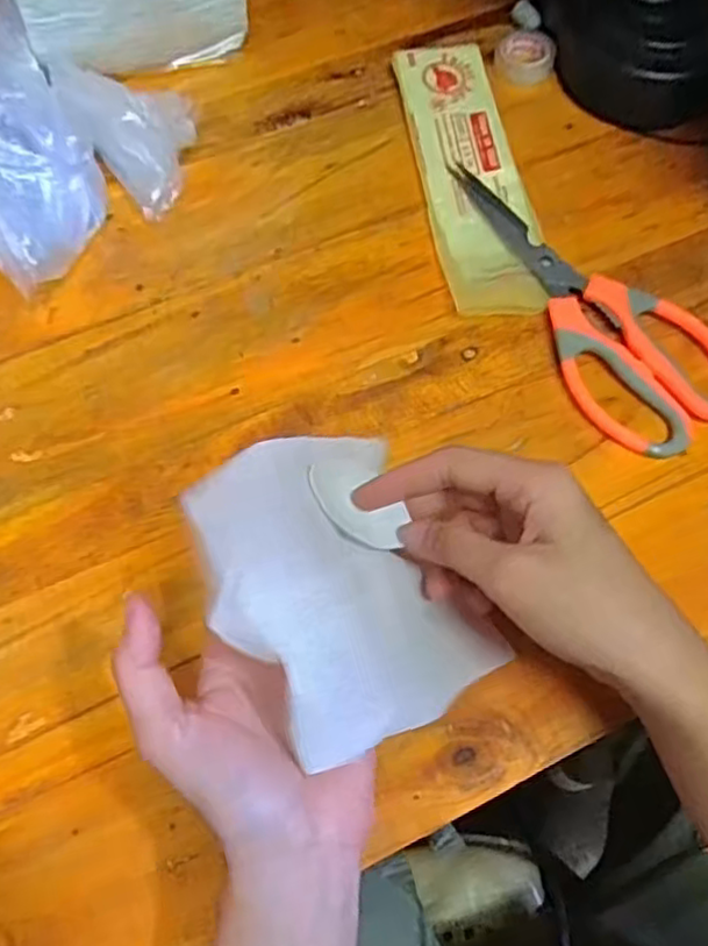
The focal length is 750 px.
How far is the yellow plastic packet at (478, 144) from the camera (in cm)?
43.1
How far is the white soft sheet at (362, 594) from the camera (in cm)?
29.9
